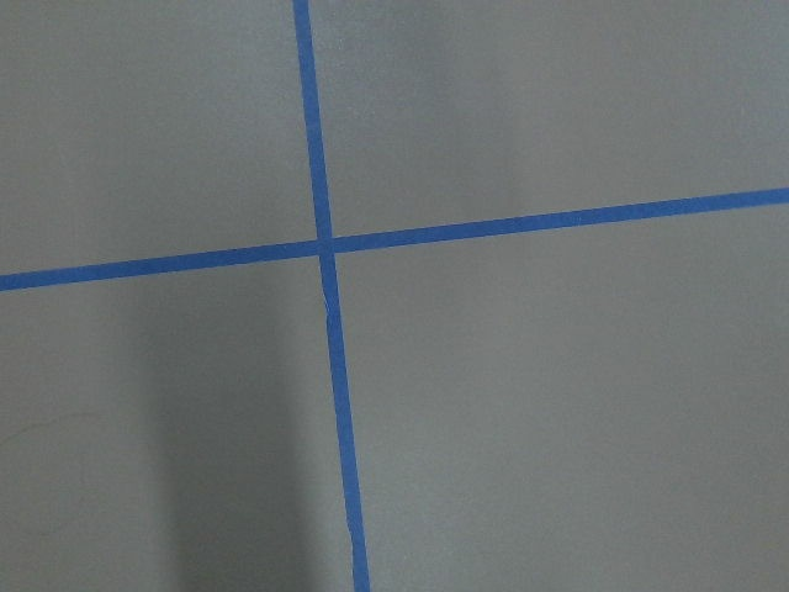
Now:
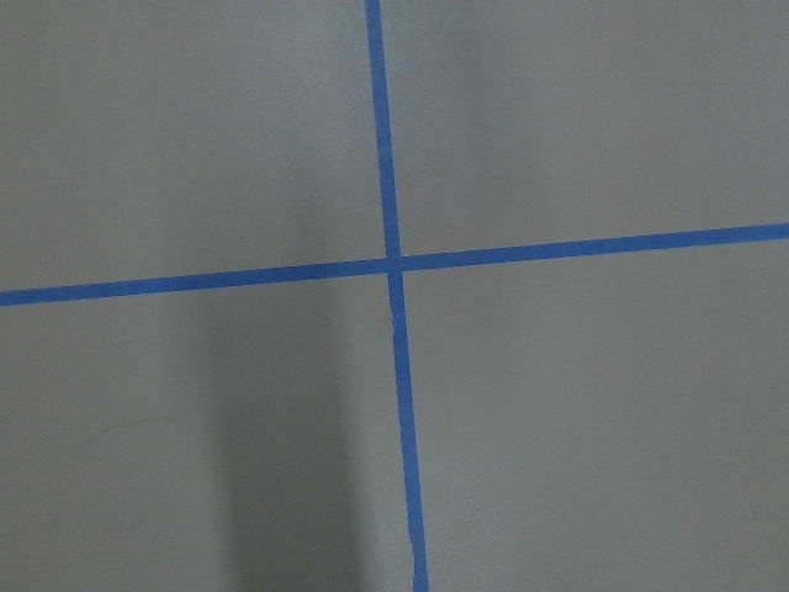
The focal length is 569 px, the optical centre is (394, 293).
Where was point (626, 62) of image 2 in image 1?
[560, 34]
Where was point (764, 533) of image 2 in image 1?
[702, 507]
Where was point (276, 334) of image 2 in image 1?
[205, 322]
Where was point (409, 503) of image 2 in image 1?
[347, 491]
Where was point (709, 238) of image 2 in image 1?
[644, 213]
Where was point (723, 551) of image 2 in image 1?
[662, 527]
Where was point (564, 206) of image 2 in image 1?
[499, 183]
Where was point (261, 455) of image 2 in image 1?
[192, 448]
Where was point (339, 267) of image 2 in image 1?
[269, 250]
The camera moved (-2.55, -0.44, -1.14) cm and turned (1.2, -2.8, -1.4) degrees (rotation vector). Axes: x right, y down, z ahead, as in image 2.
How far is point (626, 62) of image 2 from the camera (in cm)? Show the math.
Same point in image 1: (560, 34)
Lens distortion: small
Without the rotation = (560, 34) rotated by (-1.2, 2.8, 1.4) degrees = (595, 49)
Disparity in x = 595 - 626 = -31 px
Pixels from centre = 595 - 394 = 201 px
Depth = (focal length * move right - pixels from centre * move ahead) / disparity = (569 * (-2.55) - 201 * (-1.14)) / (-31) = (-1450.95 - (-229.14)) / (-31) = -1221.81 / (-31) = 39.4 cm
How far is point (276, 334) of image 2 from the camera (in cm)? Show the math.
Same point in image 1: (205, 322)
Lens distortion: small
Without the rotation = (205, 322) rotated by (-1.2, 2.8, 1.4) degrees = (234, 329)
Disparity in x = 234 - 276 = -42 px
Pixels from centre = 234 - 394 = -160 px
Depth = (focal length * move right - pixels from centre * move ahead) / disparity = (569 * (-2.55) - (-160) * (-1.14)) / (-42) = (-1450.95 - 182.4) / (-42) = -1633.35 / (-42) = 38.9 cm
